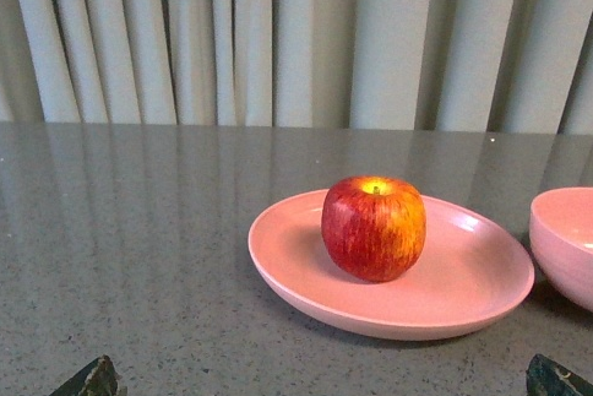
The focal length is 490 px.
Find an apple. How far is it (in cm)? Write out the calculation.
Location: (374, 229)
Endpoints: (373, 177), (373, 282)
Size in the image = 282 - 177 = 105 px
Physical size: about 7.2 cm
Depth = focal length * physical size / size in the image = 490 * 7.2 / 105 = 33.6 cm
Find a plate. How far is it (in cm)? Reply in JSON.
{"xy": [453, 291], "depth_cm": 33.3}
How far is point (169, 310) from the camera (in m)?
0.316
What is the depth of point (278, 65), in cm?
68.7
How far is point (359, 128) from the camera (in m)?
0.723
